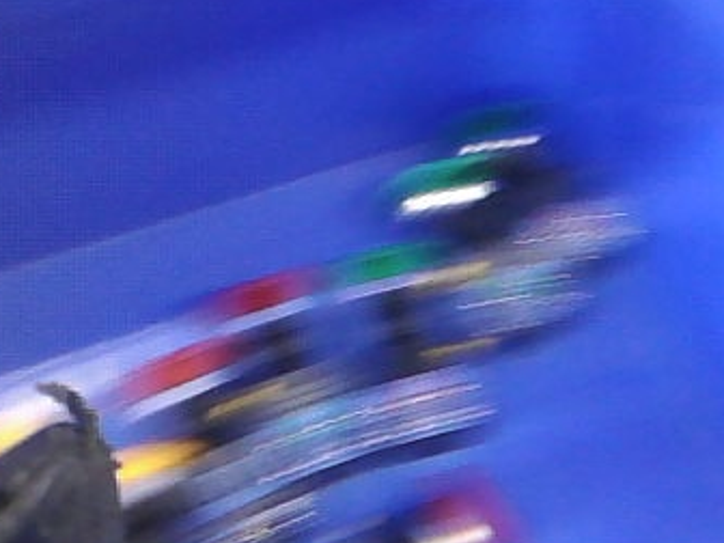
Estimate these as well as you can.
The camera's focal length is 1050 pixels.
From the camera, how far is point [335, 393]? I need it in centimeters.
38.0
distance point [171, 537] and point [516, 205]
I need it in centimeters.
17.5
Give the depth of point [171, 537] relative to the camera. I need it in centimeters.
35.7
